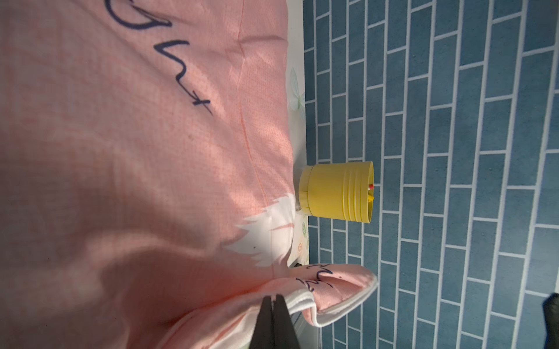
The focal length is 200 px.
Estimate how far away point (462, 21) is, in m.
0.367
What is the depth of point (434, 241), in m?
0.436
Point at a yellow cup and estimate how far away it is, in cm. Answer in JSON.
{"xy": [332, 184], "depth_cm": 37.5}
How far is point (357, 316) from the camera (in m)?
0.567
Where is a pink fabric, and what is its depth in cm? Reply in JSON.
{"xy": [82, 63], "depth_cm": 5.9}
